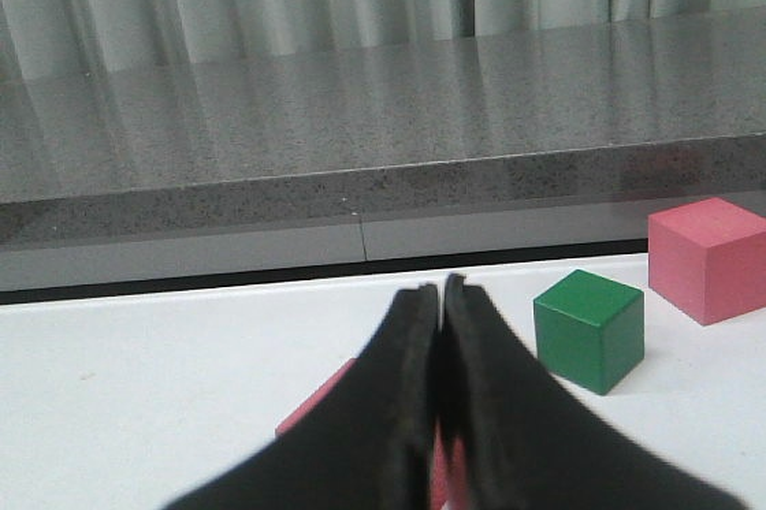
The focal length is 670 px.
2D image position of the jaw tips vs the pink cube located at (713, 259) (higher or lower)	lower
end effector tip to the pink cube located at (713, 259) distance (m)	0.361
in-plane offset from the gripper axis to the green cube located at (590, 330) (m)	0.090 to the right, 0.144 down
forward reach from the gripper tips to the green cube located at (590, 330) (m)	0.230
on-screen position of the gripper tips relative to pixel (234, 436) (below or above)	above
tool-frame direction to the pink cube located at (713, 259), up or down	down
